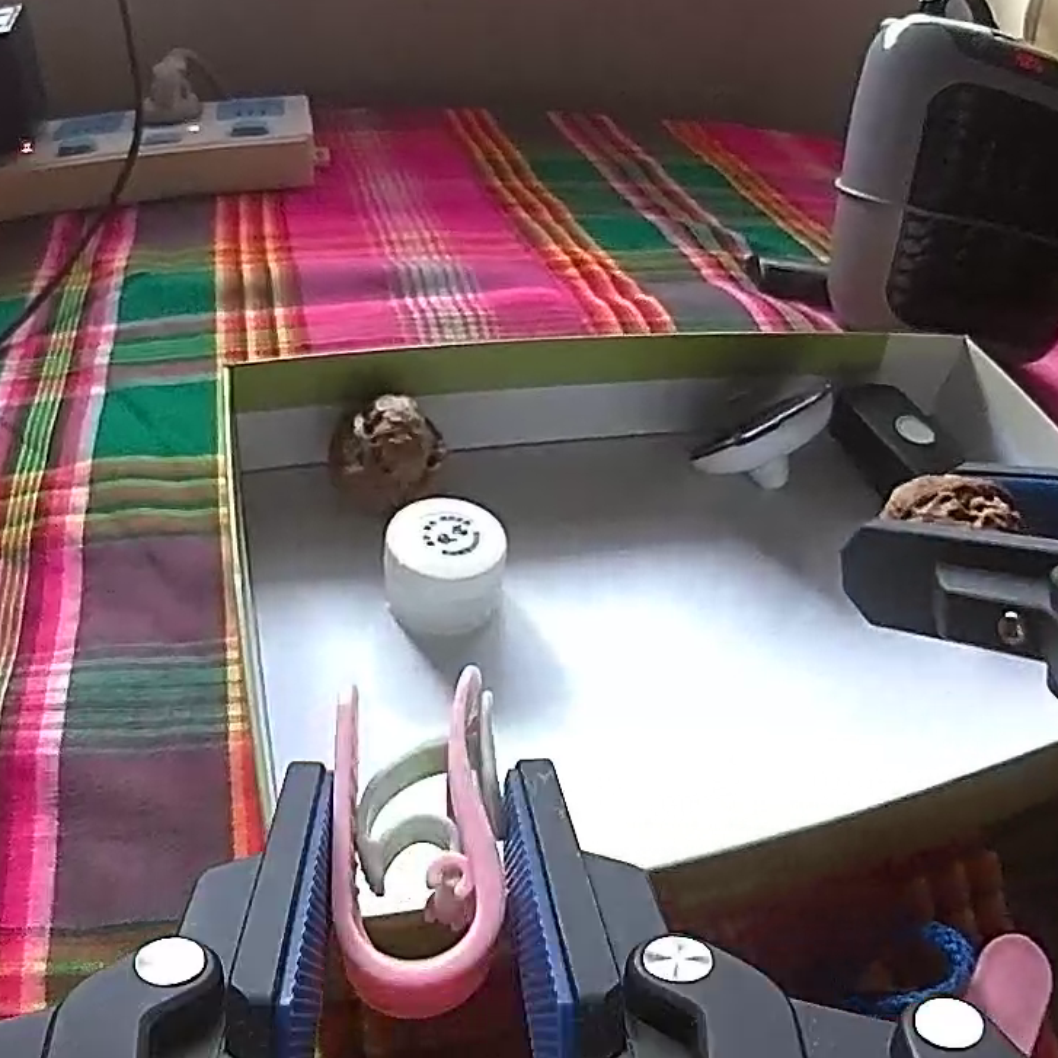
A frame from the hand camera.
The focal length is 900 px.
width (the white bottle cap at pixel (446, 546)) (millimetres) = 25
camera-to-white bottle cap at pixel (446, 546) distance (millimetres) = 195
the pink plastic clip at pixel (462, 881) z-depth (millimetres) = 111
